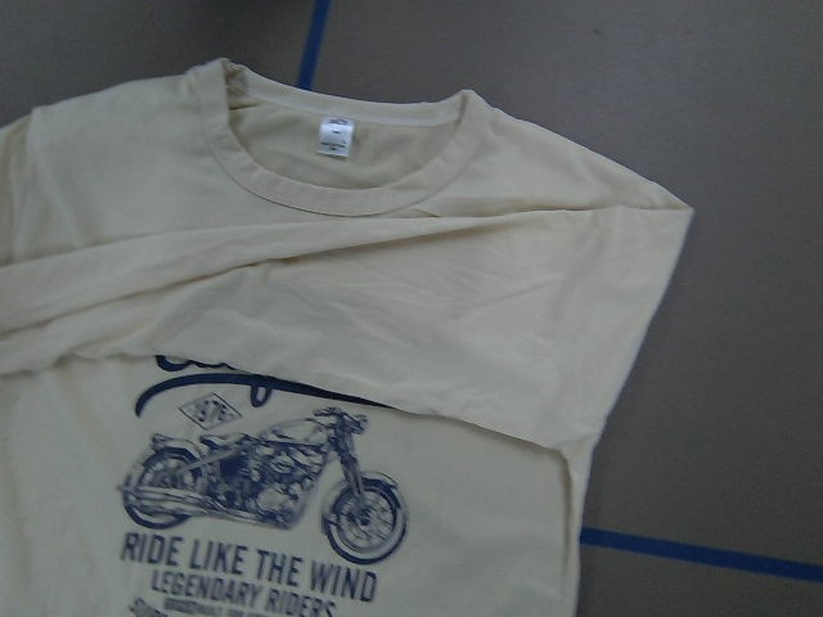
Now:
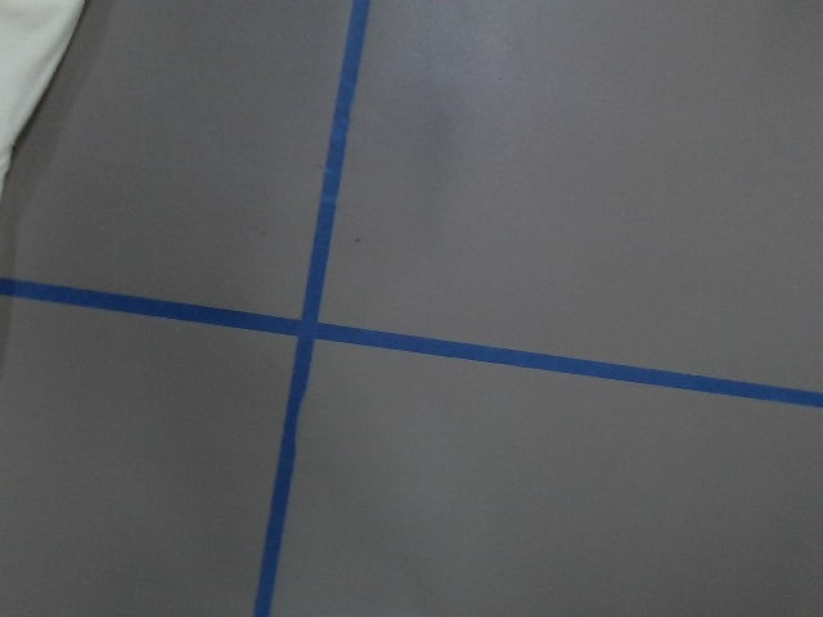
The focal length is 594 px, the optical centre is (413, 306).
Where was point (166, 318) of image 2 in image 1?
[743, 571]
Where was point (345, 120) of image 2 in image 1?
out of view
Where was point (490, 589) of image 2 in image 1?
out of view
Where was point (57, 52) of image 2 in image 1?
[646, 323]
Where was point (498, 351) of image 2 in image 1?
out of view
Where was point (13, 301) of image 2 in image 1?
[602, 552]
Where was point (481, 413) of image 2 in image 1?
out of view
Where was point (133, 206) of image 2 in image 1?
[709, 460]
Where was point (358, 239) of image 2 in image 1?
out of view
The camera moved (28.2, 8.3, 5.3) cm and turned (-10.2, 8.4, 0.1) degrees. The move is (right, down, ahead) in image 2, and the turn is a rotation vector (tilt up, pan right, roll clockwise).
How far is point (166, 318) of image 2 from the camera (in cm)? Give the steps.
Match in image 1: (743, 571)
Lens distortion: small
Without the rotation = (743, 571) rotated by (10.2, -8.4, -0.1) degrees = (622, 439)
Shift in x = 622 - 166 = 456 px
Pixels from centre = 622 - 413 = 209 px
Depth = (focal length * move right - pixels from centre * move ahead) / shift = (594 * 28.2 - 209 * 5.3) / 456 = (16750.8 - 1107.7) / 456 = 15643.1 / 456 = 34.3 cm
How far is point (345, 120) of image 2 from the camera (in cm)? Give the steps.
Match in image 1: out of view, so can't triangulate
Depth ≈ 34.8 cm
